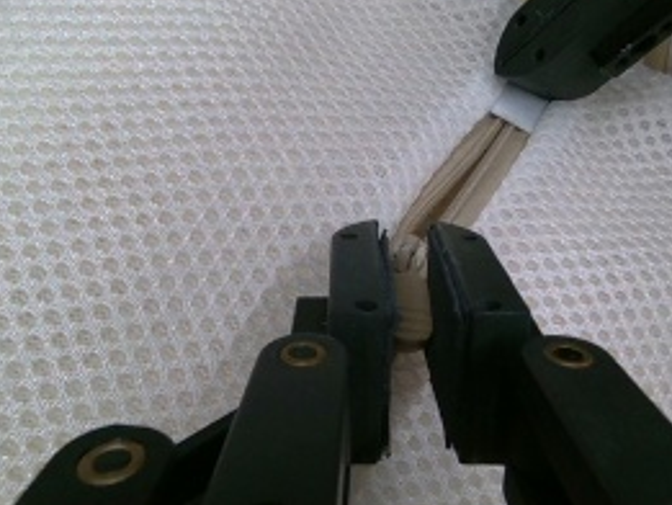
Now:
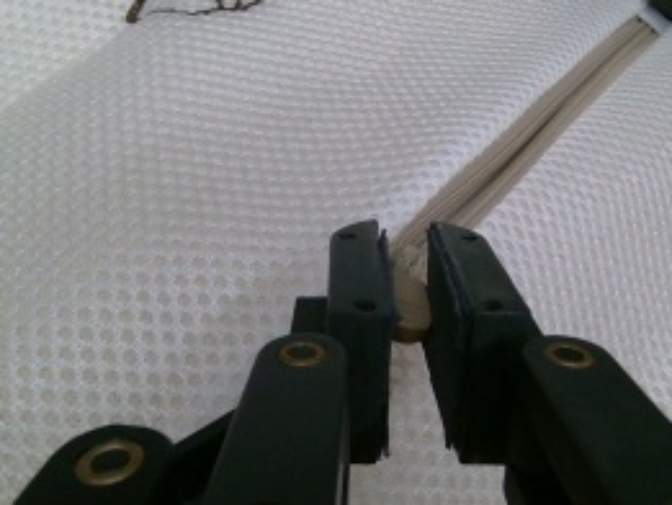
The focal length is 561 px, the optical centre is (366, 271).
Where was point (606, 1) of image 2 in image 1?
[438, 93]
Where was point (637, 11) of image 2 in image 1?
[491, 100]
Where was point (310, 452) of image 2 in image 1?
on the gripper
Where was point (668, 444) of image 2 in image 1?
on the gripper
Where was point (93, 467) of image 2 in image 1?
on the gripper
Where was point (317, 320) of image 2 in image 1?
on the gripper
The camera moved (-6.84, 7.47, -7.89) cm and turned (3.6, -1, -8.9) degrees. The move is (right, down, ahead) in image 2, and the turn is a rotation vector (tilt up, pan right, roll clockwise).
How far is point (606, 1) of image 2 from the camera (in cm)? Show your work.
Match in image 1: (438, 93)
Lens distortion: small
With the camera's turn undone = (438, 93) rotated by (-3.6, 1, 8.9) degrees = (470, 144)
Parallax in y = 144 - 1 = 143 px
Pixels from centre = 144 - 271 = -127 px
Depth = (focal length · move down - pixels from centre · move ahead) / parallax = (561 · 7.47 - (-127) · (-7.89)) / 143 = (4190.67 - 1002.03) / 143 = 3188.64 / 143 = 22.3 cm
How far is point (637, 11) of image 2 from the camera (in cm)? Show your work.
Match in image 1: (491, 100)
Lens distortion: small
With the camera's turn undone = (491, 100) rotated by (-3.6, 1, 8.9) degrees = (521, 159)
Parallax in y = 159 - 11 = 148 px
Pixels from centre = 159 - 271 = -112 px
Depth = (focal length · move down - pixels from centre · move ahead) / parallax = (561 · 7.47 - (-112) · (-7.89)) / 148 = (4190.67 - 883.68) / 148 = 3306.99 / 148 = 22.3 cm
